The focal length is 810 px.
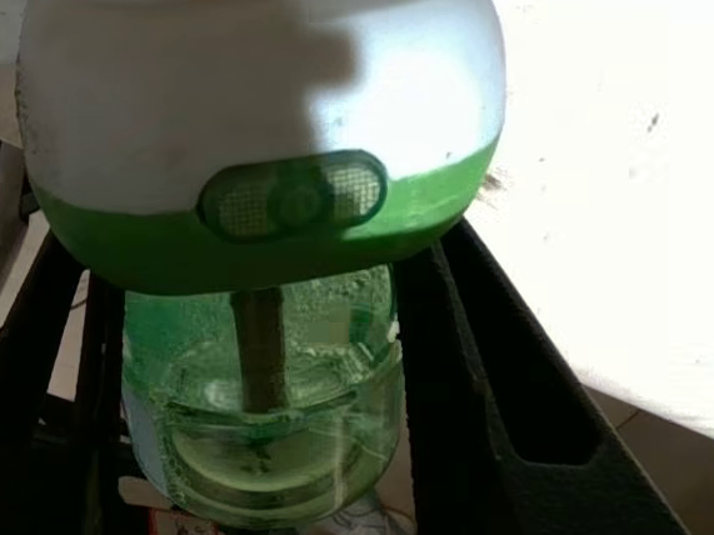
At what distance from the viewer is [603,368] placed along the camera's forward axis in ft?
0.975

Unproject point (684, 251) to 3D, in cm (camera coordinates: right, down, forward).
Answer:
(9.6, -0.5, 26.8)

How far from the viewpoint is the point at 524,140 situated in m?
0.227

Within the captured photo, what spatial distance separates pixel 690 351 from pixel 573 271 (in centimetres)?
6.5

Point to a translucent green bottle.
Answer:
(264,408)

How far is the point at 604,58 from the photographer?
0.710ft

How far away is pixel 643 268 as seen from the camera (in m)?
0.268

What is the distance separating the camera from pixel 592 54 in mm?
215

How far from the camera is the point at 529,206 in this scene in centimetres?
24.2

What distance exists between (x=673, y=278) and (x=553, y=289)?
38mm

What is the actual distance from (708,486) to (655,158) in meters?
1.305

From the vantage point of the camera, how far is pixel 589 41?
0.697 feet

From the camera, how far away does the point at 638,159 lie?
0.240m

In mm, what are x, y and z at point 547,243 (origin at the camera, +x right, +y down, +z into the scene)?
(53, -8, 253)
